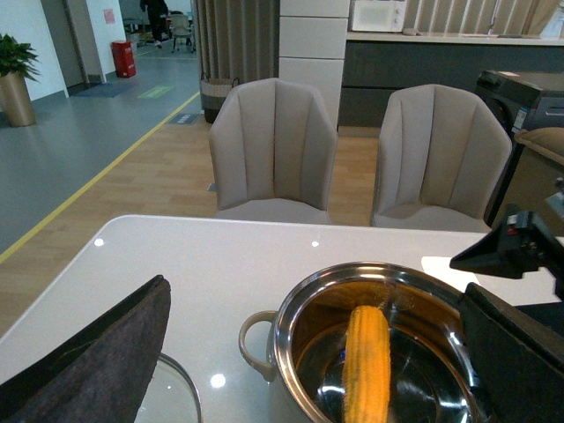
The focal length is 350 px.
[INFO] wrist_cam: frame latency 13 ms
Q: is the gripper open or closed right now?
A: The gripper is open, with its two fingers wide apart.
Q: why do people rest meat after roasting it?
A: Resting lets the juices redistribute so less runs out when it's cut.
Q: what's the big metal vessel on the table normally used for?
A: cooking food, like soups or stews
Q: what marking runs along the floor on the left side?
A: a yellow line
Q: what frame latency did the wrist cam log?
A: 13 ms
Q: The pot at 286,353 vs the point at 439,336: is the first one nearer the camera? Return JSON.
A: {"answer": true}
